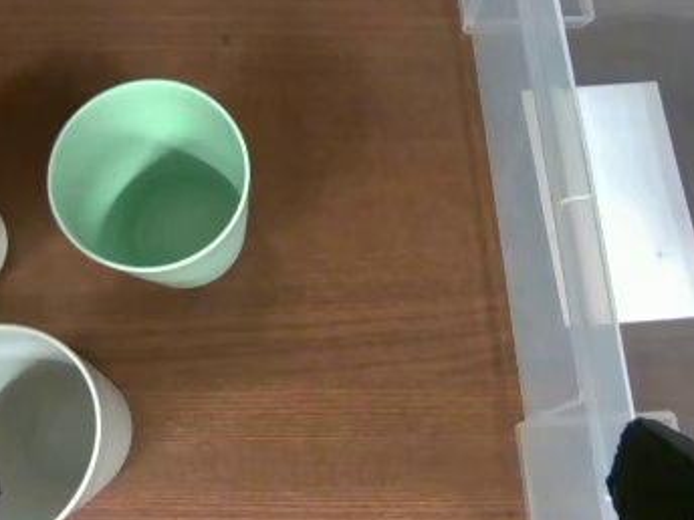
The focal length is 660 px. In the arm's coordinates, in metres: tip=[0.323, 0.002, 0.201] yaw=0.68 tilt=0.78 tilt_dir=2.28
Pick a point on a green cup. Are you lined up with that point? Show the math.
Green cup: pixel (148, 174)
Going straight down, the gripper lands at: (317, 450)
Error right in the image ≈ -0.082 m
Error up in the image ≈ 0.126 m
Image right, in the arm's axes = (cos(yaw), sin(yaw)) = (cos(0.68), sin(0.68)) = (0.778, 0.629)
Image up, in the arm's axes = (-sin(yaw), cos(yaw)) = (-0.629, 0.778)
Move = error right × image right + error up × image up = -0.082 × (0.778, 0.629) + 0.126 × (-0.629, 0.778) = (-0.143, 0.046) m
New position = tip + move = (0.323, 0.002) + (-0.143, 0.046) = (0.180, 0.048) m
Distance to move = √((-0.143)² + 0.046²) = 0.150 m
Lined up (within 0.02 m)? 0.150 ≥ 0.02, so no
